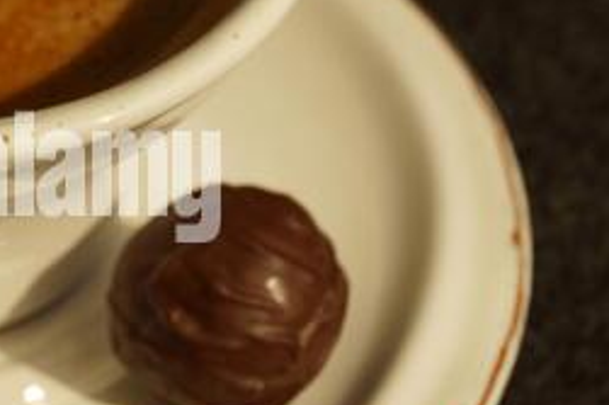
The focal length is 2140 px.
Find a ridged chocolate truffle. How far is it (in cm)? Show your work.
Location: (229, 306)
Opposite edges: (122, 360), (336, 255)
Size in pixels = √((336 - 122)² + (360 - 255)²) = 238 px
Physical size ≈ 2.6 cm
Distance = focal length · physical size / size in pixels = 2140 · 2.6 / 238 = 23.4 cm
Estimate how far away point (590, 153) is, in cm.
29.1
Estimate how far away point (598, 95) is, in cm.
29.7
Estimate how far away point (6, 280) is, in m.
0.245
